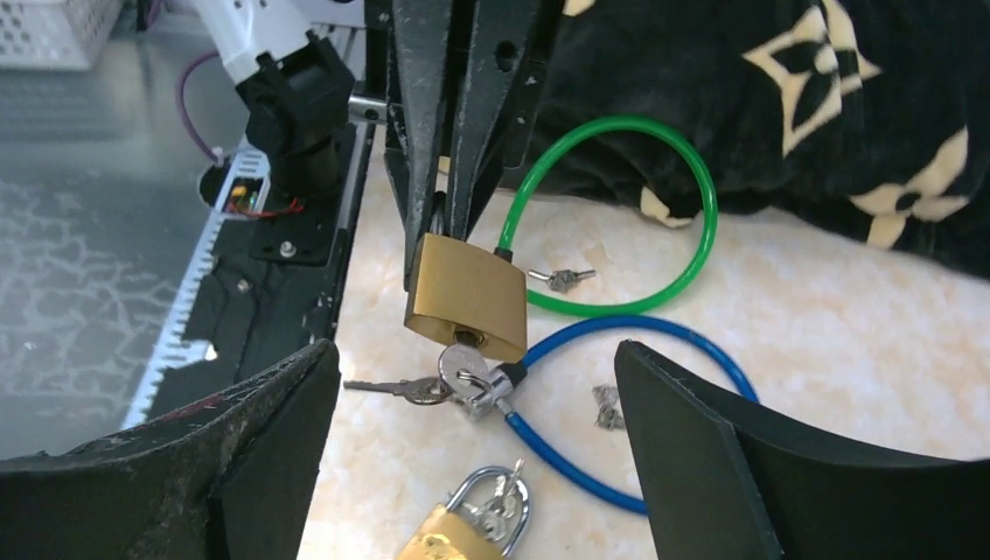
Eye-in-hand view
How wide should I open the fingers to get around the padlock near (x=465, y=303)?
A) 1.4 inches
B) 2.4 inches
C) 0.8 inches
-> A) 1.4 inches
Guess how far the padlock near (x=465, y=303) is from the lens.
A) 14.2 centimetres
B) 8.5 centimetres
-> A) 14.2 centimetres
